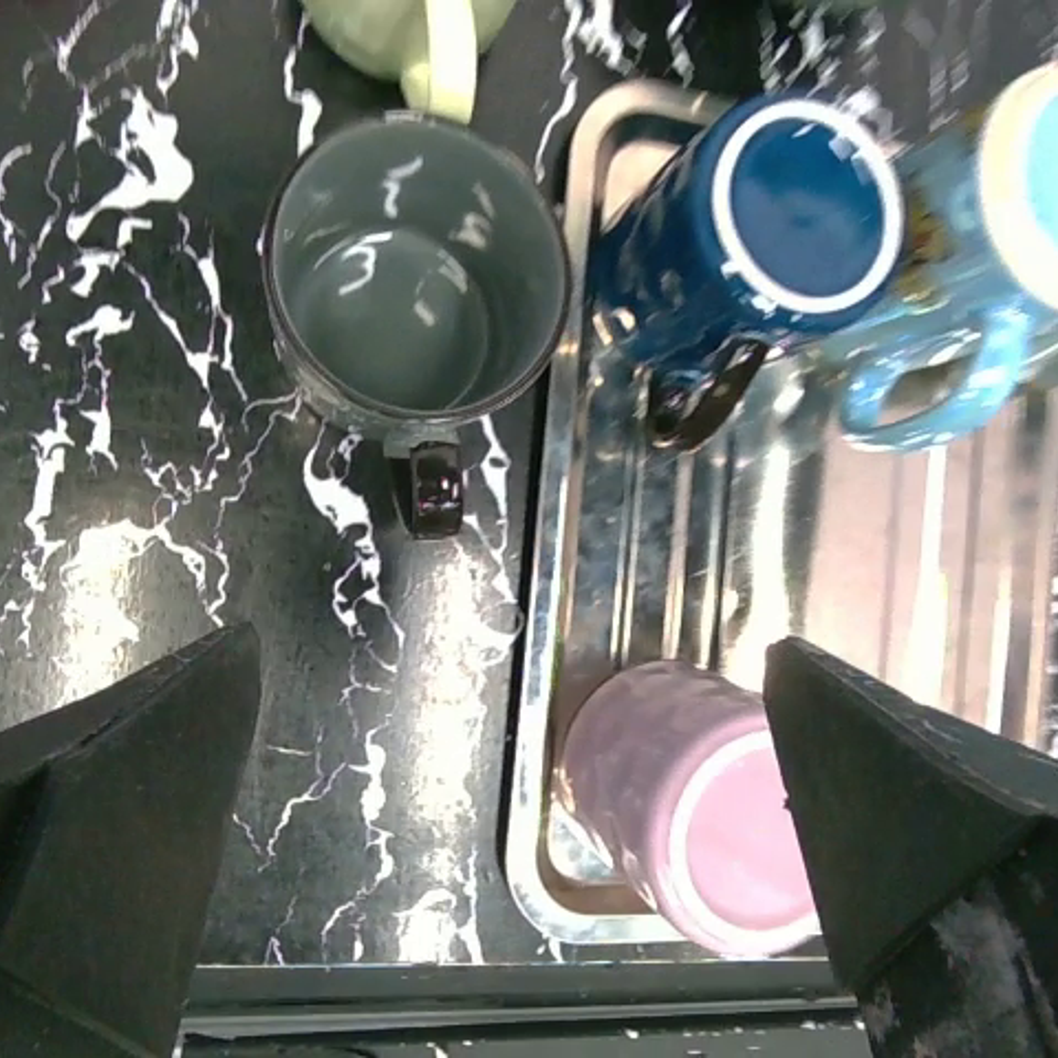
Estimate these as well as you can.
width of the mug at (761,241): 73 millimetres.
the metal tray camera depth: 393 millimetres.
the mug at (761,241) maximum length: 115 millimetres.
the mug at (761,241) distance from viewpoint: 279 millimetres.
